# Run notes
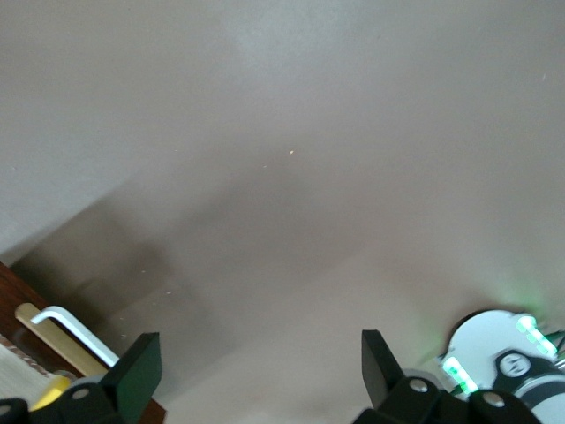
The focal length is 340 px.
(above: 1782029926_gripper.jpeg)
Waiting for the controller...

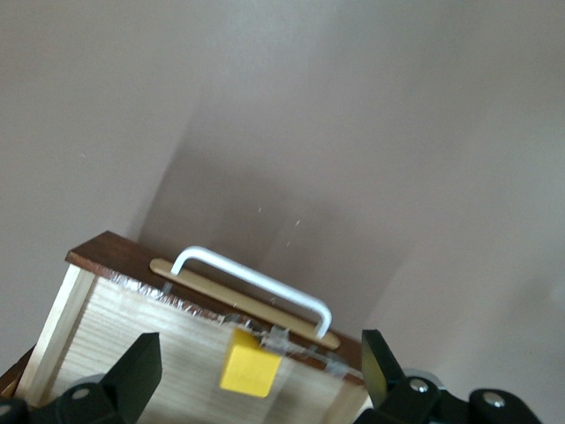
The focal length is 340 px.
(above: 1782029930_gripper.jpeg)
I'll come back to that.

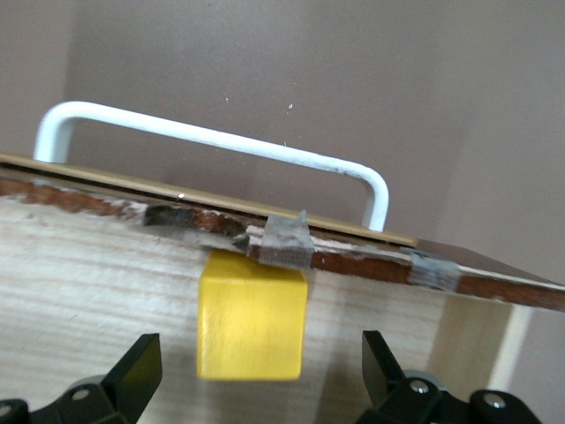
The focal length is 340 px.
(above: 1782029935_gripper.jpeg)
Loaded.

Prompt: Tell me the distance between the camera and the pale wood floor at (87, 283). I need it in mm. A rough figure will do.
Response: 185 millimetres

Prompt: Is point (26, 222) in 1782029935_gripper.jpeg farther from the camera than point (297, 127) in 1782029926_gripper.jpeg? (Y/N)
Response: N

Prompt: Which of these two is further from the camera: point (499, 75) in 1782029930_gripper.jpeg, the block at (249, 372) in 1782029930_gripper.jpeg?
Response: point (499, 75) in 1782029930_gripper.jpeg

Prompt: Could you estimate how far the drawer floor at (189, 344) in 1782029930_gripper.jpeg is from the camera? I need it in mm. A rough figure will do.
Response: 363 millimetres

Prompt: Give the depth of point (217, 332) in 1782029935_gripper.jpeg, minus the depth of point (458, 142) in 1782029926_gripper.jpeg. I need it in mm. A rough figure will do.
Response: -387 millimetres

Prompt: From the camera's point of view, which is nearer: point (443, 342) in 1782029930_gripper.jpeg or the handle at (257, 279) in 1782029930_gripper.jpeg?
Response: the handle at (257, 279) in 1782029930_gripper.jpeg

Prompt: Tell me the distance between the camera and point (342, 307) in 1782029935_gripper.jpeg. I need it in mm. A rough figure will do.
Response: 199 millimetres

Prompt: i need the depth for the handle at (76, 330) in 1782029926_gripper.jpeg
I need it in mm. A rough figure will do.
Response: 418 millimetres

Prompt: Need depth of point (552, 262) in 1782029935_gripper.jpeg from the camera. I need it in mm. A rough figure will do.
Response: 342 millimetres

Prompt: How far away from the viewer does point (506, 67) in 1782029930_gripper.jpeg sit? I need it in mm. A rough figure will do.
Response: 434 millimetres

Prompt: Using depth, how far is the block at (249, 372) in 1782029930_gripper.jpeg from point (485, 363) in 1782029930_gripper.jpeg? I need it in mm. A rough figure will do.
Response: 428 millimetres

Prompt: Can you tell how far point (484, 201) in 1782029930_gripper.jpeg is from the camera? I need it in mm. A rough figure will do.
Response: 476 millimetres

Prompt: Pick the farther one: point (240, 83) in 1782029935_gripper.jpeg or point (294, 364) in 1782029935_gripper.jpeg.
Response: point (240, 83) in 1782029935_gripper.jpeg

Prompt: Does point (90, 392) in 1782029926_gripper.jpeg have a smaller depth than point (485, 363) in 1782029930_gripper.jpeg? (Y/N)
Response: Y

